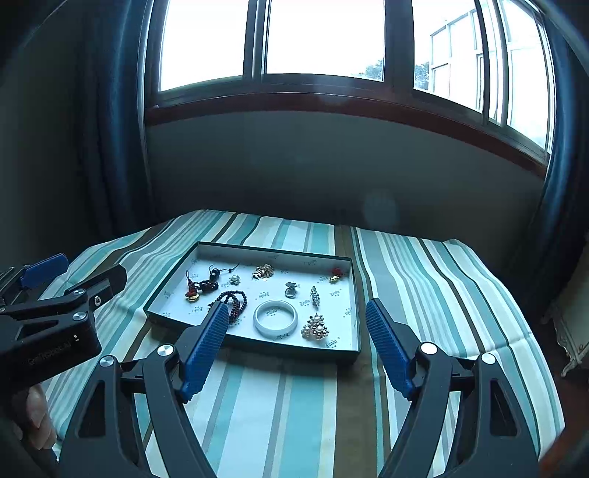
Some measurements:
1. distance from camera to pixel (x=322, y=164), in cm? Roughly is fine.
78
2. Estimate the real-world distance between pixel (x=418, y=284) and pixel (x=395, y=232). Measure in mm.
503
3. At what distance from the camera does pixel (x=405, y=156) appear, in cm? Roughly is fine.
71
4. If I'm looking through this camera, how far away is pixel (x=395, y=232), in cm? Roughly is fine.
88
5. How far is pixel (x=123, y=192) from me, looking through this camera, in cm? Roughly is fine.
69
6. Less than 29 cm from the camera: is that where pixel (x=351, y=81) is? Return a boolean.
False
